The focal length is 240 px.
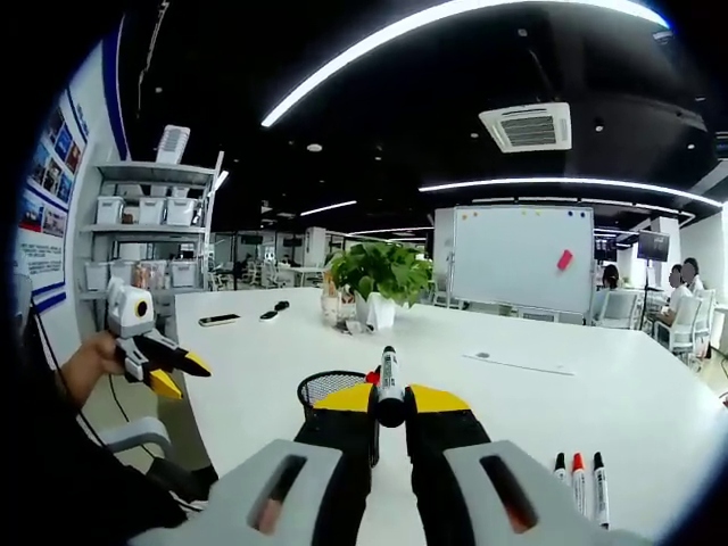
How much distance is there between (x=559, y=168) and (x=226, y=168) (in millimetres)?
5839

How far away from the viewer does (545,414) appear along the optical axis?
0.895 feet

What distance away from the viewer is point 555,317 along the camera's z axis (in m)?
1.846

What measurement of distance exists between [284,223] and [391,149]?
3.612 metres

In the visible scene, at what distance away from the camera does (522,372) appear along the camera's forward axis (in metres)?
0.444

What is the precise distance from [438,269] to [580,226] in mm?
4328

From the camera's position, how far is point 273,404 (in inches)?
12.50

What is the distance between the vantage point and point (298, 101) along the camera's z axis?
1897mm

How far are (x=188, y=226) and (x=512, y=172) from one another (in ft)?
14.696

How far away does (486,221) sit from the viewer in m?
1.342

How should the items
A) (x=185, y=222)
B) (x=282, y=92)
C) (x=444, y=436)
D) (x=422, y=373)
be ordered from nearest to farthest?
(x=444, y=436) < (x=422, y=373) < (x=185, y=222) < (x=282, y=92)

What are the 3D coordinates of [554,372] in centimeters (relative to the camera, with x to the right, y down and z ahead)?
(40.1, 22.0, 41.7)

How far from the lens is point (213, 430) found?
215mm

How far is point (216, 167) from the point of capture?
1656 mm

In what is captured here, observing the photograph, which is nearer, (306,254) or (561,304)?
(561,304)

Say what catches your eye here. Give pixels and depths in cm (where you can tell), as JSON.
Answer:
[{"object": "pen holder", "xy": [330, 389]}, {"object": "black marker", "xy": [389, 381], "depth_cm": 12.5}, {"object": "whiteboard", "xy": [518, 256], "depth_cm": 122.0}]

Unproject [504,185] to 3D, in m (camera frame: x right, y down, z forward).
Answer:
(2.365, -1.766, 3.943)

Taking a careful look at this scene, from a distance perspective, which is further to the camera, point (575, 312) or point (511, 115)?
point (511, 115)
